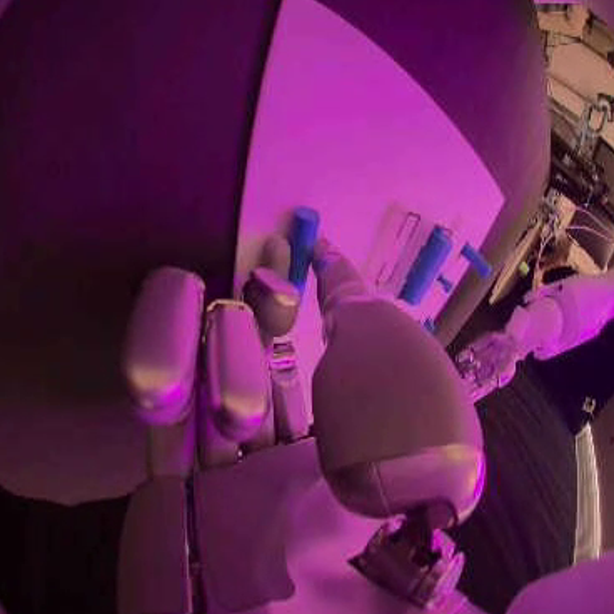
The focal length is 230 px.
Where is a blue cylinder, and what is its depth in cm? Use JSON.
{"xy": [434, 252], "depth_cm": 17.1}
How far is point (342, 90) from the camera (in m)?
0.09
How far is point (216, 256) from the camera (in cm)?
11.2
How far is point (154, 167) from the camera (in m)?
0.07
